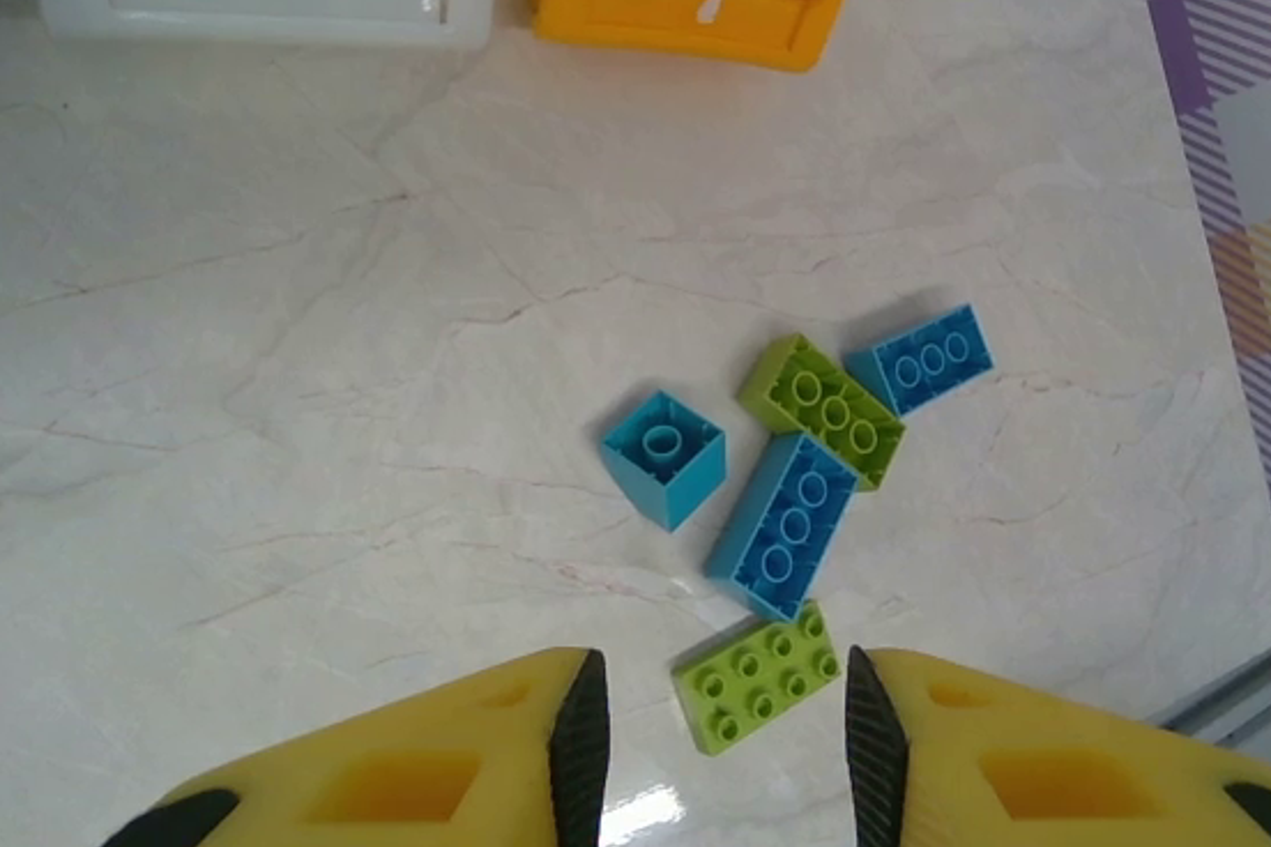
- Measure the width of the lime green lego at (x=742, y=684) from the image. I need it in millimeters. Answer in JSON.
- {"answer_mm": 32}
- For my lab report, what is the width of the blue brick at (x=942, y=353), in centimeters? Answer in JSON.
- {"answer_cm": 3.0}
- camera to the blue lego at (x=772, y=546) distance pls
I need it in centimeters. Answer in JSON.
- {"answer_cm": 32.8}
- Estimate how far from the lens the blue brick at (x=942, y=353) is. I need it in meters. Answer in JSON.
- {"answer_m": 0.389}
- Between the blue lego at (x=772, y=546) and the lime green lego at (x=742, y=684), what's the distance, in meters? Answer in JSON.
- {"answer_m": 0.051}
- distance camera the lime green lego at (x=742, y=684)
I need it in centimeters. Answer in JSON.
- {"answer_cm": 32.6}
